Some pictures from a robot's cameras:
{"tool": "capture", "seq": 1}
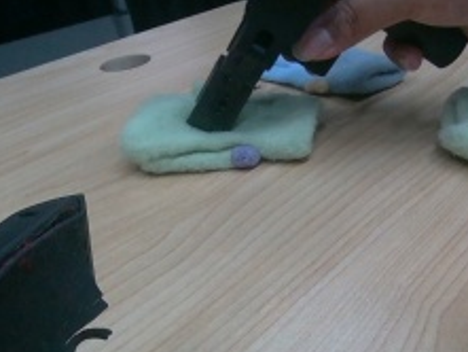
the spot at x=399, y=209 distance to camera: 0.21 m
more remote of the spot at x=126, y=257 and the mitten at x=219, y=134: the mitten at x=219, y=134
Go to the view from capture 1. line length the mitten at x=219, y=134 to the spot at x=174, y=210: 0.05 m
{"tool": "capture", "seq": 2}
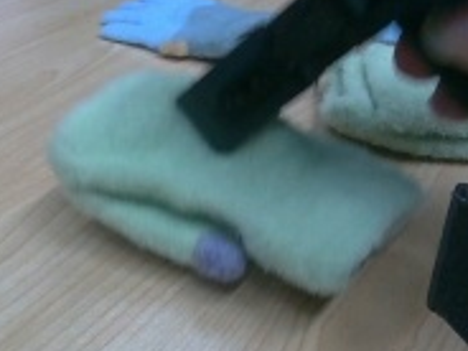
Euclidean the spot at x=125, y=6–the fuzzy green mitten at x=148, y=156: 0.25 m
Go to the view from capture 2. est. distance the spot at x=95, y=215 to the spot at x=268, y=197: 0.06 m
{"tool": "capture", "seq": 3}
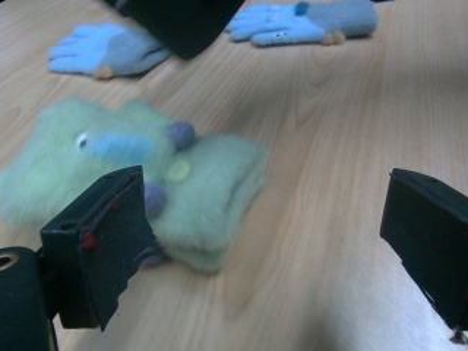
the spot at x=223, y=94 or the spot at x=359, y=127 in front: the spot at x=359, y=127
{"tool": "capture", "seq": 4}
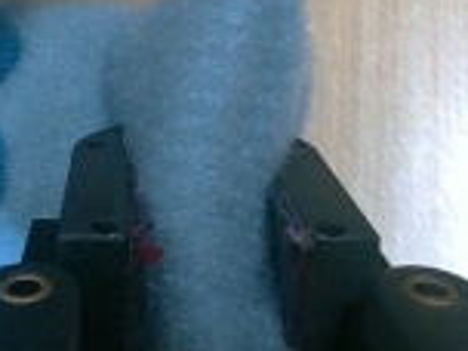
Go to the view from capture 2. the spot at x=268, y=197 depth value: 0.17 m
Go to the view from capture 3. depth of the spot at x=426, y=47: 0.26 m
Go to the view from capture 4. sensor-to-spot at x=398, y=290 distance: 0.07 m
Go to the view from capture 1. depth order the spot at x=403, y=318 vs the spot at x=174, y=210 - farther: the spot at x=174, y=210
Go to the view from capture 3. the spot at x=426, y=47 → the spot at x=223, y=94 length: 0.17 m
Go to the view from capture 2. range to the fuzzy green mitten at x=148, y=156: 0.18 m
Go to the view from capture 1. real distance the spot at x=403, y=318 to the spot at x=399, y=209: 0.07 m
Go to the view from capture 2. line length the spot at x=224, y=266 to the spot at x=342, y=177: 0.05 m
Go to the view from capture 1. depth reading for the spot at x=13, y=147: 0.33 m
